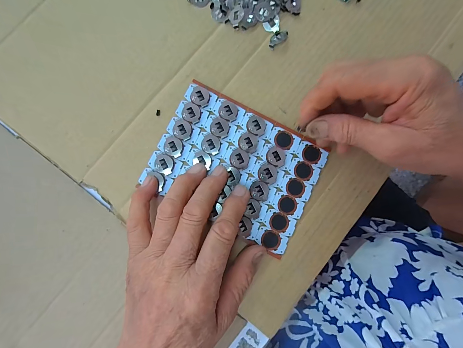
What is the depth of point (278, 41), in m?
0.229
